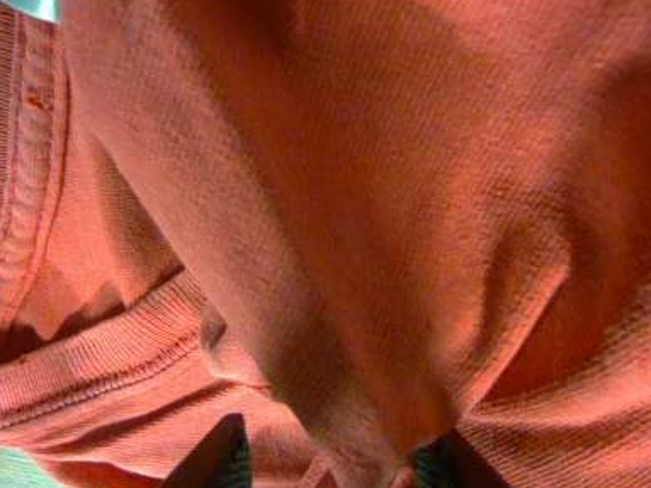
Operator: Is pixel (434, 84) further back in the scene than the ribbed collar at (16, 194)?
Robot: No
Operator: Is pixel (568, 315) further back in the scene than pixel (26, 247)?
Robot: No
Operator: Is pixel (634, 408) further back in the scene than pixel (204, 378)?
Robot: No
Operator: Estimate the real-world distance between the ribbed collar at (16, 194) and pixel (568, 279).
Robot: ~4 inches
